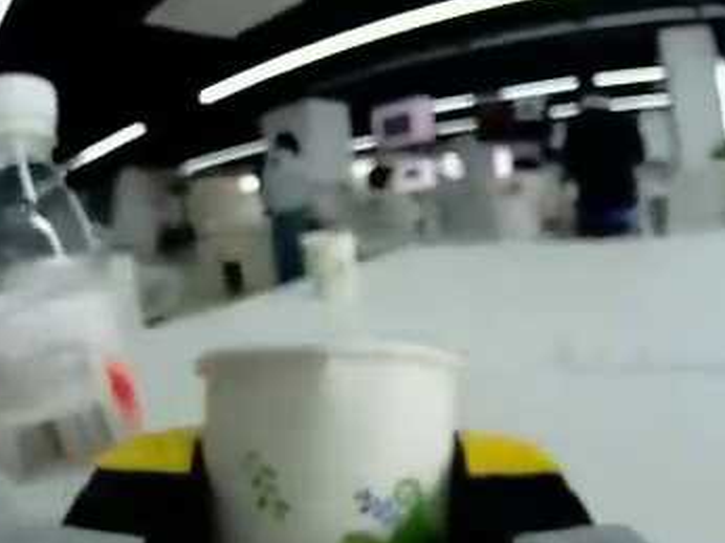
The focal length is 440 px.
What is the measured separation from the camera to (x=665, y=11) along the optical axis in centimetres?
358.4

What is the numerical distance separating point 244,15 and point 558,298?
3428mm

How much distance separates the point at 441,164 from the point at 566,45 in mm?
2987

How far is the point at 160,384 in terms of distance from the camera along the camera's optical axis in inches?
12.73

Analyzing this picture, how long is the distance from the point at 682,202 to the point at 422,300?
5.235 ft

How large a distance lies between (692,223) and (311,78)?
471.1 centimetres

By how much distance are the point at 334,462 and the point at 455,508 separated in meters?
0.032

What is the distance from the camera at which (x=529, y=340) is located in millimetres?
344

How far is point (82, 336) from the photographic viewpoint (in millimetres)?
102

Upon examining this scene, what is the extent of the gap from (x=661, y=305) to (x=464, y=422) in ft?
0.889

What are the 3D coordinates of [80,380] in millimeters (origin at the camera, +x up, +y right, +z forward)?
(-31, -75, 100)

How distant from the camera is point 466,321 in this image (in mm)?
424

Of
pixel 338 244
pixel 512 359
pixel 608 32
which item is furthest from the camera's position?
pixel 608 32

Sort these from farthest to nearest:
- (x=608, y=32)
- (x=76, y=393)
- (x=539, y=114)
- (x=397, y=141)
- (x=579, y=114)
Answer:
(x=608, y=32) → (x=397, y=141) → (x=539, y=114) → (x=579, y=114) → (x=76, y=393)

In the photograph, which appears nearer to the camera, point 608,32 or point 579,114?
point 579,114

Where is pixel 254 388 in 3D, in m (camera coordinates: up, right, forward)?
(-0.023, -0.020, 0.082)

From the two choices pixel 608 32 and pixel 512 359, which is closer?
pixel 512 359

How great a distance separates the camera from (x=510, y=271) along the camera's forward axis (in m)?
0.625

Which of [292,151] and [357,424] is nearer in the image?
[357,424]

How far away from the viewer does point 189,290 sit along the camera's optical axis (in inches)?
182.64

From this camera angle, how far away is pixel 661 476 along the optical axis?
0.482ft

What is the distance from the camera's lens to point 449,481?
3.51 inches

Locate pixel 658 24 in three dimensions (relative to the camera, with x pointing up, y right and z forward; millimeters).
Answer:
(2820, 3653, 3848)
